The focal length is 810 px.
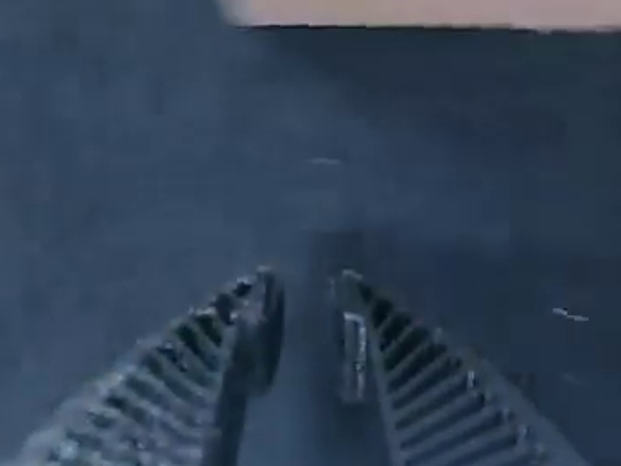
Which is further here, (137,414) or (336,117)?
(336,117)

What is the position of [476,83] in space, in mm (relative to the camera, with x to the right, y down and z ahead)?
(29, -26, 139)

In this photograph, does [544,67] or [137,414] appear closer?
[137,414]

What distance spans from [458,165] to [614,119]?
0.028 metres

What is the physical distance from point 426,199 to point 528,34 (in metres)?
0.034

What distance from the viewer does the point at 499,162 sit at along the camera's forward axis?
139mm

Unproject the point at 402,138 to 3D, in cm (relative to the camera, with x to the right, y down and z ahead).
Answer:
(1.6, -1.6, 14.0)

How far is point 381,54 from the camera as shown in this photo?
0.141 meters

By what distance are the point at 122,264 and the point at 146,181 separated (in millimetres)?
15

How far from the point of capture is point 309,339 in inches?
5.54

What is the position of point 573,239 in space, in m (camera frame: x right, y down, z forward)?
(0.045, 0.001, 0.139)

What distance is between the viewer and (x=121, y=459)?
0.094 metres

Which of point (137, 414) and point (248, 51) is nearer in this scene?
point (137, 414)

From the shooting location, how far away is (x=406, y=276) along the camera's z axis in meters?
0.141

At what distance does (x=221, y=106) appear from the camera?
14.2 cm

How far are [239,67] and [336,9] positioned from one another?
0.066ft

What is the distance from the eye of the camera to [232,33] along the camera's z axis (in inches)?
5.59

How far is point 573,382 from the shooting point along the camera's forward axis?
0.456 ft

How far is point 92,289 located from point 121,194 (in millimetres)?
17

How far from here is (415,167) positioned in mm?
140

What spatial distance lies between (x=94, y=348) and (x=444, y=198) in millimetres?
65
